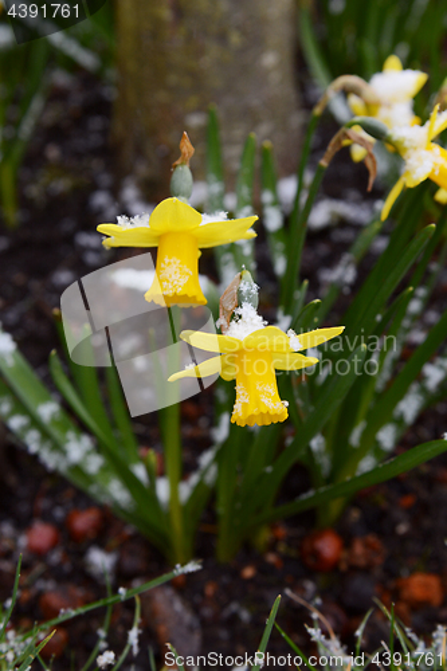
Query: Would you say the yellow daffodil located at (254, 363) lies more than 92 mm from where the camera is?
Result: yes
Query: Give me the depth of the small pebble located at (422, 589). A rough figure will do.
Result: ~293 mm
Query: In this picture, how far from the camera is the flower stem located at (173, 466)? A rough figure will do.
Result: ~279 mm
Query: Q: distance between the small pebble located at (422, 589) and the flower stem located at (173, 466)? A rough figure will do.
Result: ~117 mm
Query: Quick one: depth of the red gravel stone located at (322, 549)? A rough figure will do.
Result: ~303 mm
